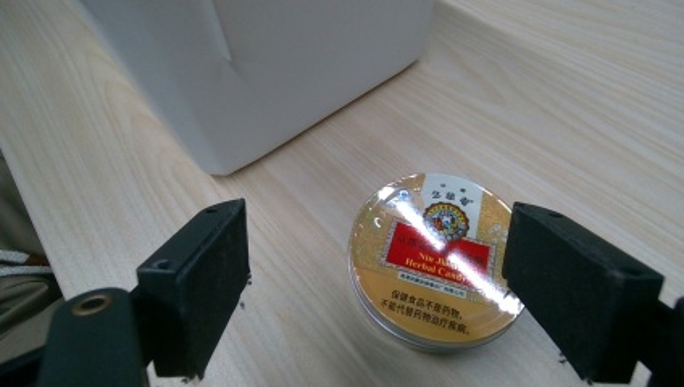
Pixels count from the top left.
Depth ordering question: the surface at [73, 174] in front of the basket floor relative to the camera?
not in view
Point to the tin.
[436, 258]
I'd like the distance from the camera to the surface at [29, 187]. I need it in m. Leave out the unit.
0.189
